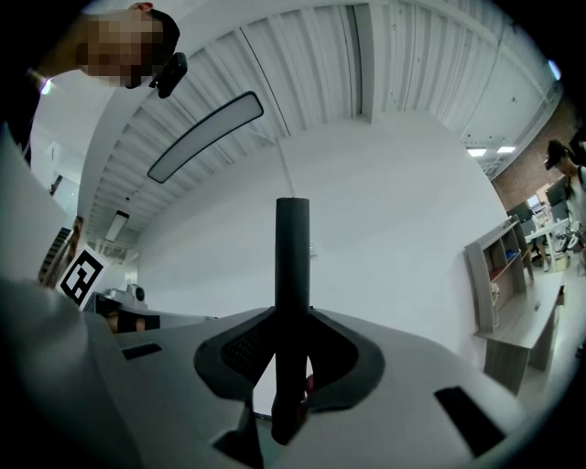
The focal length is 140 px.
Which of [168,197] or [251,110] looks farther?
[168,197]

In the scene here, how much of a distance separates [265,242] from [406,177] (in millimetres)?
1201

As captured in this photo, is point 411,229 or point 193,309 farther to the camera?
point 193,309

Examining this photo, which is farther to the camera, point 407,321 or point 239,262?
point 239,262

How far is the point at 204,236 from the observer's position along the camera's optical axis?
4.059ft

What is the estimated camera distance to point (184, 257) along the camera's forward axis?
125.7 cm

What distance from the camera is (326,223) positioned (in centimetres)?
92.9

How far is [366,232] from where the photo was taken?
2.734ft

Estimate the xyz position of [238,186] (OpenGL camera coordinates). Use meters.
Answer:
(-0.544, 0.505, -1.291)

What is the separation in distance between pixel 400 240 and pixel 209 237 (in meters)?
1.56

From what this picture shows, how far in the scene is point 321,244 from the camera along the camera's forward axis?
89.8cm

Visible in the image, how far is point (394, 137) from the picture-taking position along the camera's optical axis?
968 millimetres

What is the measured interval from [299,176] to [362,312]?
43.13 inches

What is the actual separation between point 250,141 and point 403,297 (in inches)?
73.81

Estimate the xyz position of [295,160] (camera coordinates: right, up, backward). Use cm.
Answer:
(2.4, 69.8, -117.8)

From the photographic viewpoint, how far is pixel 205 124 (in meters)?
0.71

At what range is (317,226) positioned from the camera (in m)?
0.94

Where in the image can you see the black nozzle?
(292,267)
